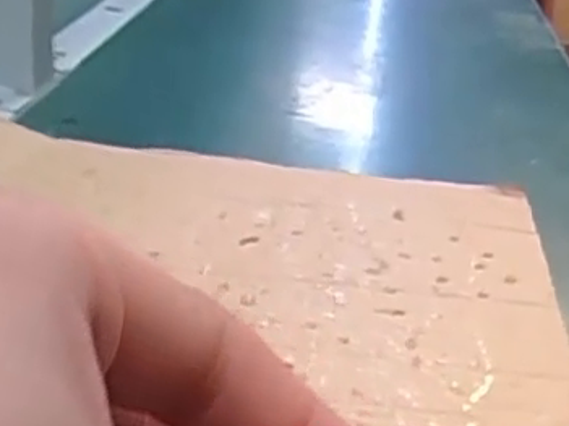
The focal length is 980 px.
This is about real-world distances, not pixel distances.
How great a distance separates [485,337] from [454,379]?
0.123 feet

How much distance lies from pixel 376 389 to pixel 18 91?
15.46 inches

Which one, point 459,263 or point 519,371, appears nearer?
point 519,371

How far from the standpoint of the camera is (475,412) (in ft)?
1.214

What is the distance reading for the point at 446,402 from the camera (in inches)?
14.79

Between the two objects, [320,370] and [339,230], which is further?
[339,230]

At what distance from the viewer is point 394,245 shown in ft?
1.595

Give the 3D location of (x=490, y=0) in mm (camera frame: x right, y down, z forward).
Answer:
(235, -243, 1101)

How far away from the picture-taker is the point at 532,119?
0.717 metres

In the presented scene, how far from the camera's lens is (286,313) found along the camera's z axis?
1.405 feet

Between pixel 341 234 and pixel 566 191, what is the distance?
0.177 metres

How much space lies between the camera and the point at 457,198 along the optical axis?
1.782 ft

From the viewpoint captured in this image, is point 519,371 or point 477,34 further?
point 477,34

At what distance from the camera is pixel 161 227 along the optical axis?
495 mm

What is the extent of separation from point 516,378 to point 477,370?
16mm

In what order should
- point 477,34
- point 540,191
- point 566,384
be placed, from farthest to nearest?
1. point 477,34
2. point 540,191
3. point 566,384

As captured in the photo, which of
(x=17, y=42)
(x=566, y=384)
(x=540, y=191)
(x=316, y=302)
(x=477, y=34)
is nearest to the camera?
(x=566, y=384)

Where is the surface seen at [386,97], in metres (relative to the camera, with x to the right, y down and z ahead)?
(0.074, -0.084, 0.709)

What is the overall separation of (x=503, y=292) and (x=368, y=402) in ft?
0.381

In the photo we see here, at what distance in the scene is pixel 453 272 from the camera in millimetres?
469

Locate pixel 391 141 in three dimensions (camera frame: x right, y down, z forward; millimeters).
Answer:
(71, -48, 650)

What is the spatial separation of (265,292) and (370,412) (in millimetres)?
96

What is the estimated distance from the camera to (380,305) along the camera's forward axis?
43.8cm
